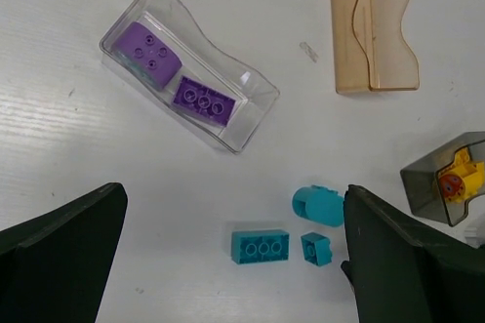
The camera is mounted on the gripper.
Give the depth of the purple brick at (147, 54) relative to the camera. Spell it out.
Three hundred fifty-eight millimetres.

How much is the width of the purple brick at (147, 54)? Spell it out.
Thirty-five millimetres.

the small teal brick at (256, 245) broader than 20 millimetres
Yes.

Estimate the physical length of the small teal brick at (256, 245) from the picture. Spell it out.
Sixty-eight millimetres.

